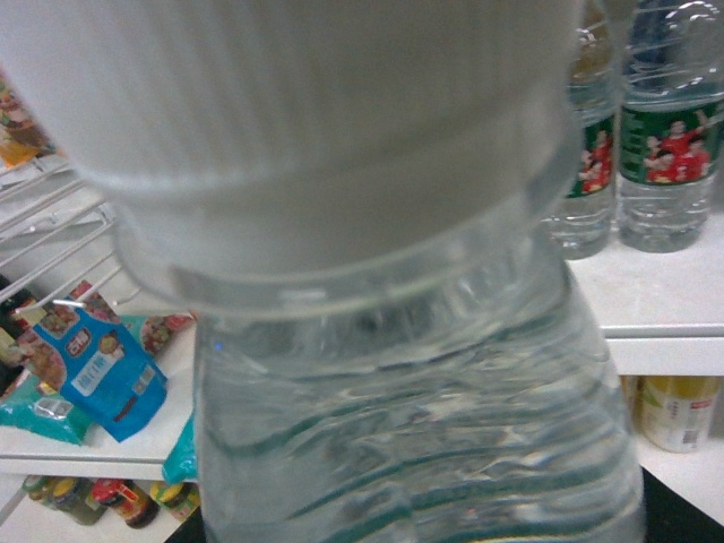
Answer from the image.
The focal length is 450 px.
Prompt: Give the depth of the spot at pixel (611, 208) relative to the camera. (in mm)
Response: 355 millimeters.

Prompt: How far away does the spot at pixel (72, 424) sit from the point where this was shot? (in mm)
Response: 672 millimeters.

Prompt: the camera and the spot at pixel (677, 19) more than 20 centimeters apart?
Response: Yes.

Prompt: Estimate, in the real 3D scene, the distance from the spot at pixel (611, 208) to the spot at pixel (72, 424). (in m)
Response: 0.760 meters.

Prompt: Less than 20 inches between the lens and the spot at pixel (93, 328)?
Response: No.

